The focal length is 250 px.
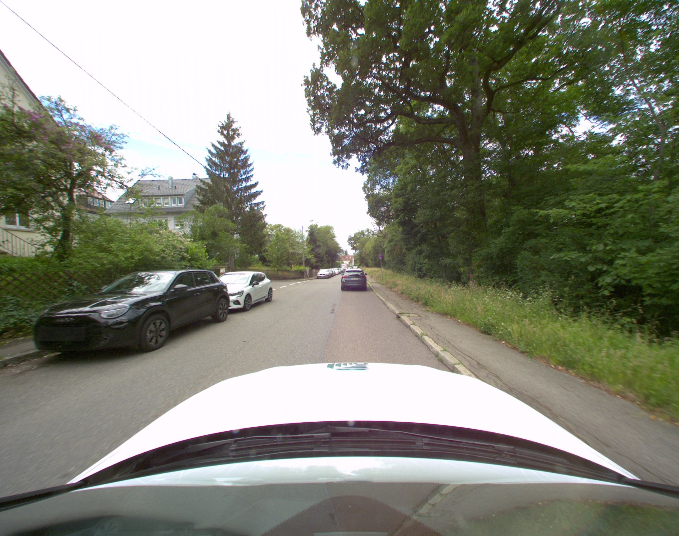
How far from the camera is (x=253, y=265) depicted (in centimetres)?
3403

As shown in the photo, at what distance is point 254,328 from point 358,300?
5942mm

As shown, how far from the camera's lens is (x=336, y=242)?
7275 centimetres

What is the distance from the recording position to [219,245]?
15528 mm

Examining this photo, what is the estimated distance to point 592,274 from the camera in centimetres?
656

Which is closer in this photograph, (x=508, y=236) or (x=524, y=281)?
(x=524, y=281)

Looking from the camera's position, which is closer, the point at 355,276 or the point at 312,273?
the point at 355,276

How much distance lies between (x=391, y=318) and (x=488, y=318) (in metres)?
2.77

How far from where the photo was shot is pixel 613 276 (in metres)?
5.68

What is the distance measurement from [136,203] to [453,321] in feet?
36.8

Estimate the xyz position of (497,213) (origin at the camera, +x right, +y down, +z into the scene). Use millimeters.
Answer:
(8351, -2871, 13881)

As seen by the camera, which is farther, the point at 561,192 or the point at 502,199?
the point at 502,199

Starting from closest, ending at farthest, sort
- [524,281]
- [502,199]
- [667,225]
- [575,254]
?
1. [667,225]
2. [575,254]
3. [524,281]
4. [502,199]

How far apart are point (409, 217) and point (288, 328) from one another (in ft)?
50.2

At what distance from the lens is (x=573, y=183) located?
6946mm

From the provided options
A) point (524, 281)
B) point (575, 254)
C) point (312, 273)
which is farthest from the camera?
point (312, 273)

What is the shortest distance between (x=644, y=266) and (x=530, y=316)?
80.9 inches

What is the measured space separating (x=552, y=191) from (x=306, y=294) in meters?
12.8

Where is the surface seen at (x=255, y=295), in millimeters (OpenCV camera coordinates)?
(-3519, 1131, 10075)

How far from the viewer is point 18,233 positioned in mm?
12453

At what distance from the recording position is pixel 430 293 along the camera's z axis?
31.3 ft

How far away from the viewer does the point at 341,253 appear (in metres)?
72.6

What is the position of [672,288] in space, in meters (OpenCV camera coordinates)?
(6.14, 0.41, 4.75)
